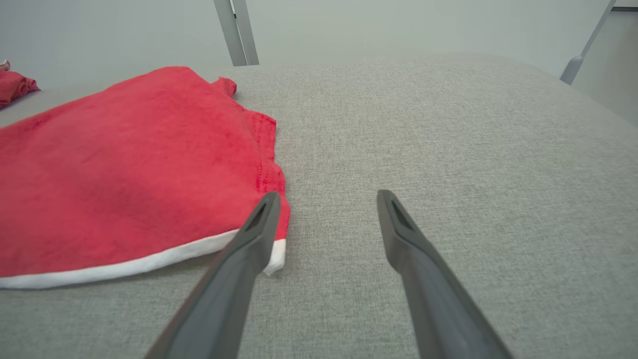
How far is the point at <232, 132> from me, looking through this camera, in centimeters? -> 18.6 cm
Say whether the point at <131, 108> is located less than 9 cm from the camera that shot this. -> no
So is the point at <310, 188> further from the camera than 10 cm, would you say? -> yes
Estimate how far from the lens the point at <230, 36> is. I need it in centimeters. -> 64.7 cm
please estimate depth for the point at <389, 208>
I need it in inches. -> 3.7 in
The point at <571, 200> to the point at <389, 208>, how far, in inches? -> 6.7 in
